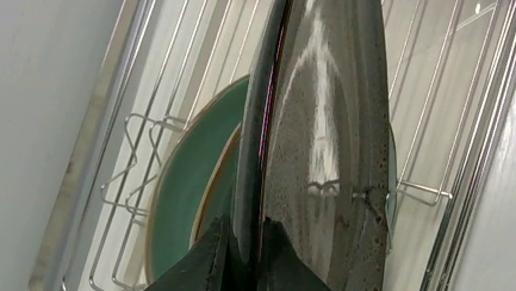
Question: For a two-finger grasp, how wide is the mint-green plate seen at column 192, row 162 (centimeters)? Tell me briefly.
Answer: Maybe 2.5 centimeters.

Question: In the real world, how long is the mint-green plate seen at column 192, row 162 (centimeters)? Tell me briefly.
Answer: Somewhere around 11.3 centimeters.

